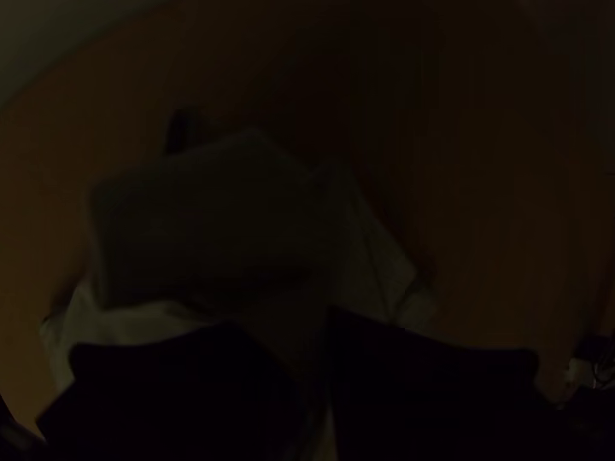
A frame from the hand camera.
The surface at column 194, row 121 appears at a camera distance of 222 millimetres.
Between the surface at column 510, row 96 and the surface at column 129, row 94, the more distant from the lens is the surface at column 510, row 96.
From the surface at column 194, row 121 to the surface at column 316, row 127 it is 103 millimetres.
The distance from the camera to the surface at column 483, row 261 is 261 millimetres.
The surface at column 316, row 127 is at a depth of 241 millimetres.
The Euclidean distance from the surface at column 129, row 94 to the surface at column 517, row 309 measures 462 millimetres.
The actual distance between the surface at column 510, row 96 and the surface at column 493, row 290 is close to 252 millimetres.
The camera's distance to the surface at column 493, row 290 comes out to 262 millimetres.
